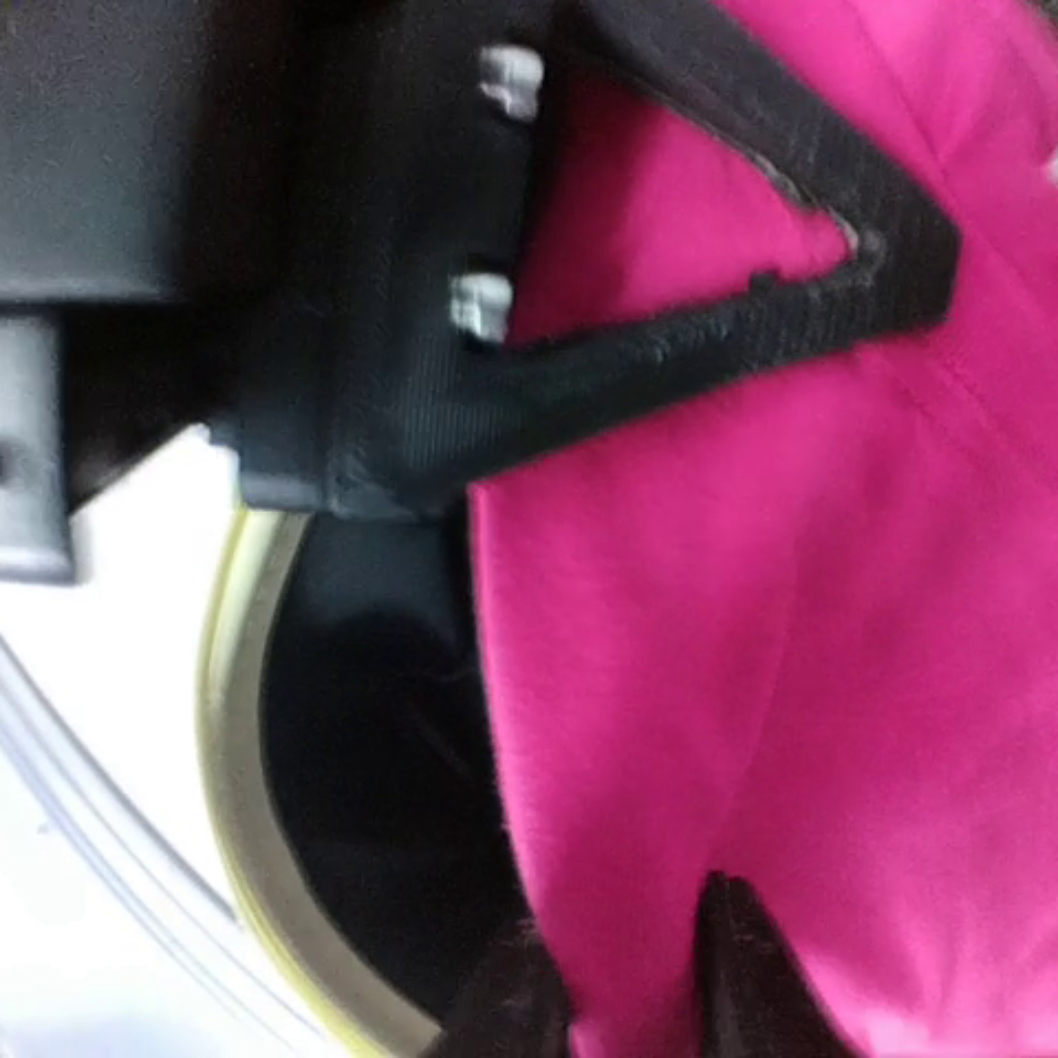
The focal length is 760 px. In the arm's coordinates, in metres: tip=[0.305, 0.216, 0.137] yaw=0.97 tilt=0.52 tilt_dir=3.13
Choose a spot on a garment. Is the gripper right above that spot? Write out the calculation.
Garment: pixel (946, 638)
Spot straight below the gripper: (638, 909)
Error right in the image ≈ 0.041 m
Error up in the image ≈ 0.033 m
Image right, in the arm's axes = (cos(yaw), sin(yaw)) = (cos(0.97), sin(0.97)) = (0.565, 0.825)
Image up, in the arm's axes = (-sin(yaw), cos(yaw)) = (-0.825, 0.565)
Move = error right · image right + error up · image up = 0.041 · (0.565, 0.825) + 0.033 · (-0.825, 0.565) = (-0.004, 0.052) m
New position = tip + move = (0.305, 0.216) + (-0.004, 0.052) = (0.301, 0.268) m
Length of the move = √((-0.004)² + 0.052²) = 0.052 m
Lined up (within 0.02 m)? 0.052 ≥ 0.02, so no
